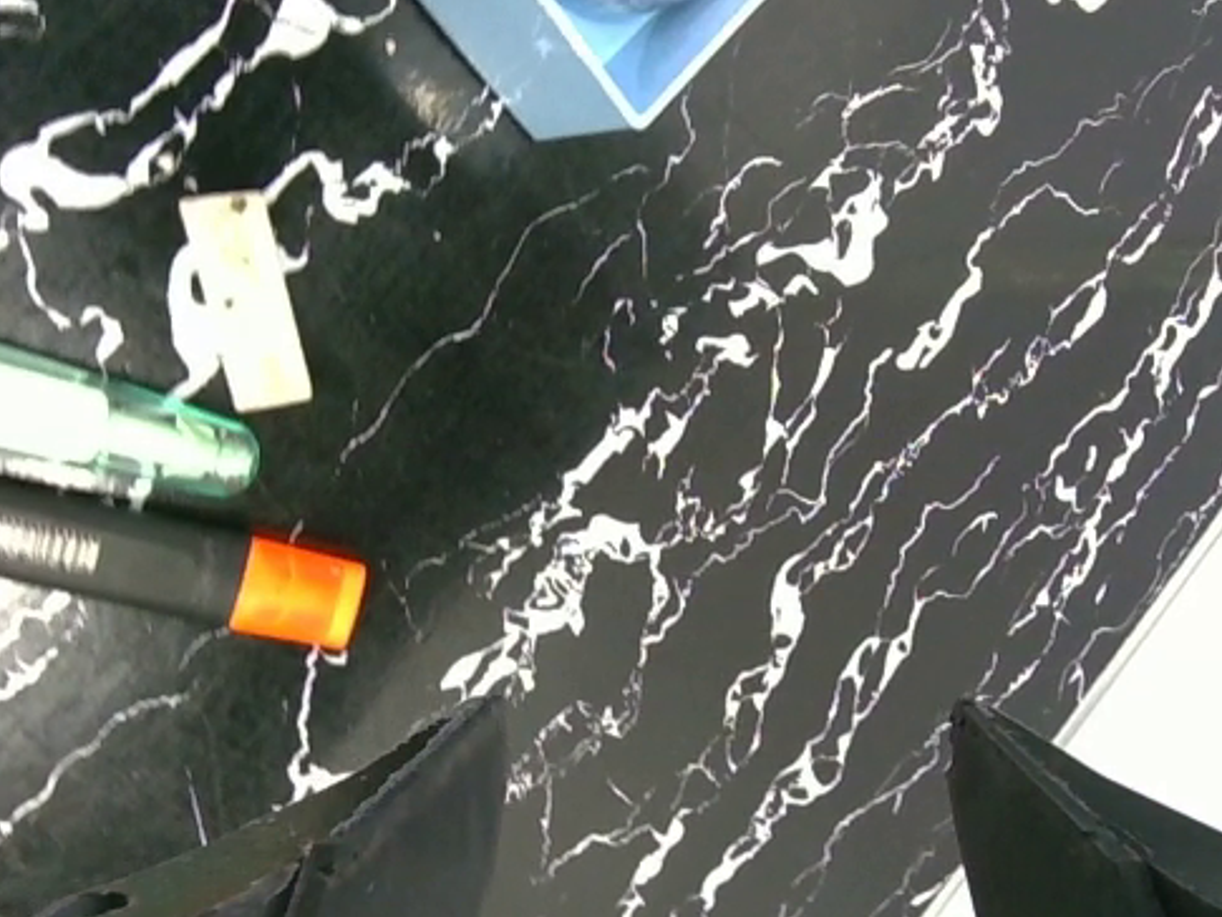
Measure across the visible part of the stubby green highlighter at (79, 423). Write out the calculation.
Real size ≈ 2.4 cm
Opposite edges: (70, 464), (92, 374)
Apparent size = sqrt((92 - 70)^2 + (464 - 374)^2) = 93 px
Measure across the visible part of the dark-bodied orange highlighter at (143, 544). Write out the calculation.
Real size ≈ 2.5 cm
Opposite edges: (130, 603), (151, 512)
Apparent size = sqrt((151 - 130)^2 + (603 - 512)^2) = 93 px
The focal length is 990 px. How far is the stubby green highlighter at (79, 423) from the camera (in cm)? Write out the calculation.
Depth = focal length * real size / apparent size = 990 * 2.4 / 93 = 25.5 cm
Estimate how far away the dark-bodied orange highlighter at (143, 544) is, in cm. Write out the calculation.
Depth = focal length * real size / apparent size = 990 * 2.5 / 93 = 26.6 cm
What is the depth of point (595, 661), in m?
0.353
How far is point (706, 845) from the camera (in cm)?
40.1
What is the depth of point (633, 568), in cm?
35.1
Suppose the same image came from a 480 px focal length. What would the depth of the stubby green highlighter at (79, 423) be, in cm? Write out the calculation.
Depth = focal length * real size / apparent size = 480 * 2.4 / 93 = 12.4 cm
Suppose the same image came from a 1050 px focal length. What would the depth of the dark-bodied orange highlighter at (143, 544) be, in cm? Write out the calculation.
Depth = focal length * real size / apparent size = 1050 * 2.5 / 93 = 28.2 cm
